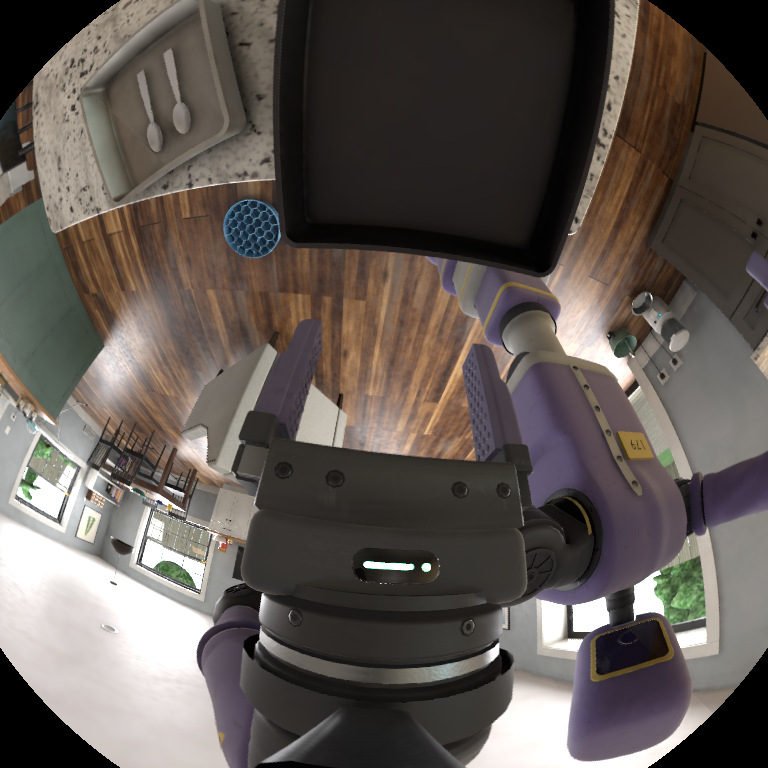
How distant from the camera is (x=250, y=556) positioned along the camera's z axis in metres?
0.048

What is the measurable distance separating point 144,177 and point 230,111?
7.27 inches

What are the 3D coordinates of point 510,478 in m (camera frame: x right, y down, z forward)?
(0.035, 0.026, 0.070)

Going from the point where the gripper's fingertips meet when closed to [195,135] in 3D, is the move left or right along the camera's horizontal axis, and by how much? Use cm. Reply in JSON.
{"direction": "left", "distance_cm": 23.1}

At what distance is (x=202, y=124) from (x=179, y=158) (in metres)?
0.062

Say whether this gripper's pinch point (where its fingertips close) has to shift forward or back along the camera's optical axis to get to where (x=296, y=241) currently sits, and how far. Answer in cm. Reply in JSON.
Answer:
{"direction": "forward", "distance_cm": 12.1}

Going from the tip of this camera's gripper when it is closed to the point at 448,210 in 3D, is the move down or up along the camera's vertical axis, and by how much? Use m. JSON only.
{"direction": "up", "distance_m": 0.179}

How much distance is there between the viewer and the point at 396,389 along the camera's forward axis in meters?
1.938

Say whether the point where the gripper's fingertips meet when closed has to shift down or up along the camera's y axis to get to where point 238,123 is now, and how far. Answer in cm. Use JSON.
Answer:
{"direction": "up", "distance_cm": 25.4}

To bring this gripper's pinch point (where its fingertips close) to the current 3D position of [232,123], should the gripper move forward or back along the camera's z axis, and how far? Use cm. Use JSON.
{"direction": "forward", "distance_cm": 3.6}

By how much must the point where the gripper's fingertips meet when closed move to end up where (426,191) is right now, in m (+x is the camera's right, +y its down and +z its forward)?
(0.041, -0.194, 0.129)

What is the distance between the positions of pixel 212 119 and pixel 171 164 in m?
0.073

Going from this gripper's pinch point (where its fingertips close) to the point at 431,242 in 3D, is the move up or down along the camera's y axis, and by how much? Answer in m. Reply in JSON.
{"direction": "up", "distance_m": 0.131}

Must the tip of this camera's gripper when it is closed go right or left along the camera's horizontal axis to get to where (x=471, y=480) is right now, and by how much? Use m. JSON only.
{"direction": "right", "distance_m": 0.017}

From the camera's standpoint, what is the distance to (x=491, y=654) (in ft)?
0.119

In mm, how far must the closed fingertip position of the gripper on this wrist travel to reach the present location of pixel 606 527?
239

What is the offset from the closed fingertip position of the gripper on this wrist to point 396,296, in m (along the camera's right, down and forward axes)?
(0.058, -0.428, 1.256)

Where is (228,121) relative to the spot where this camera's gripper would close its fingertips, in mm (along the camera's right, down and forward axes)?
(-156, -235, 26)

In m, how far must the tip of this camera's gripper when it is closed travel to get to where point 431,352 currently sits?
1.567

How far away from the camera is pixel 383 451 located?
2.645 metres
